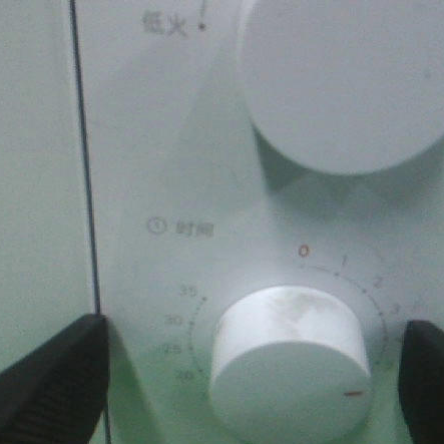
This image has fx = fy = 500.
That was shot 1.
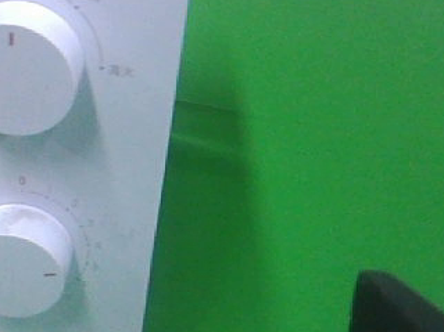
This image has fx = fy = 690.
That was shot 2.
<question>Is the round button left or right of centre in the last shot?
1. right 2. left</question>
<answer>2</answer>
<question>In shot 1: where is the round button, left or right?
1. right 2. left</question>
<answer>1</answer>
